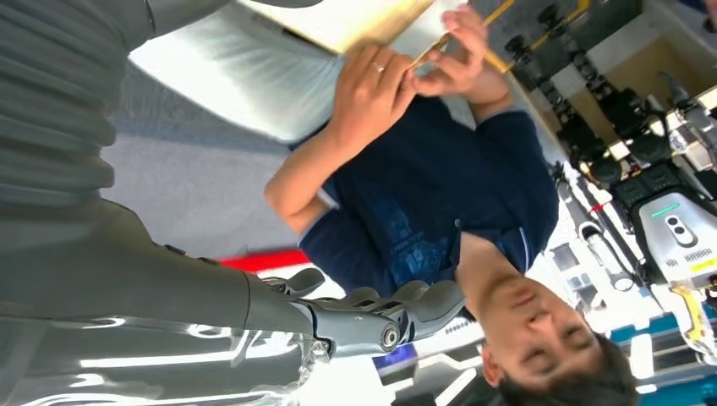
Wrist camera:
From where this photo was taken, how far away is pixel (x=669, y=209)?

About 61.4 inches.

